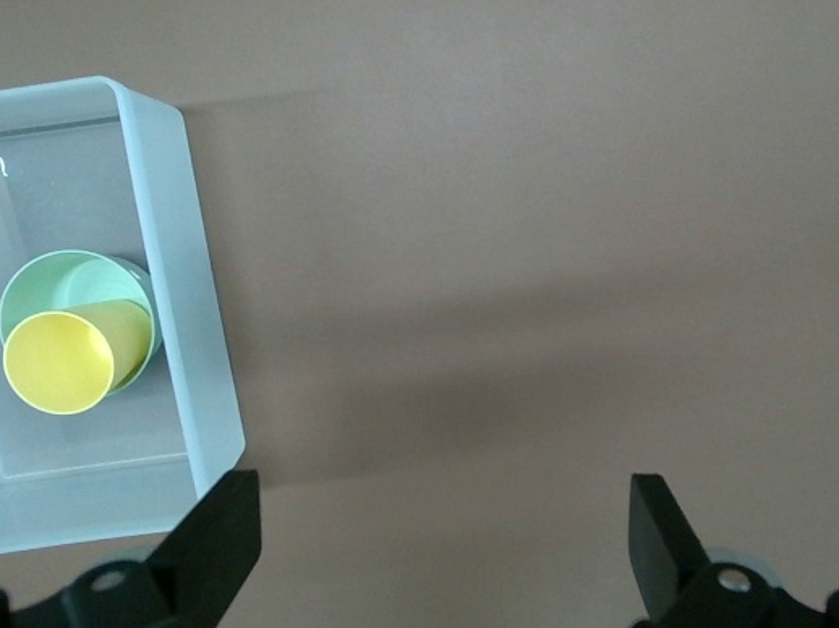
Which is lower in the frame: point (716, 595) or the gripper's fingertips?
Point (716, 595) is lower in the frame.
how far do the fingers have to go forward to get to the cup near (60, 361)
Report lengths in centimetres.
The cup near (60, 361) is 28.0 centimetres ahead.
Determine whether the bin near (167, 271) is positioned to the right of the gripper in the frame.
no
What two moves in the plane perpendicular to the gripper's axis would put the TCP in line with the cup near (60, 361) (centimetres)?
Go 29.8 centimetres left and 4.6 centimetres down.
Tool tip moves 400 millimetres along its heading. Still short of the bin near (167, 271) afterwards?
no
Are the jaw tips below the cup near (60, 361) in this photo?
Yes.
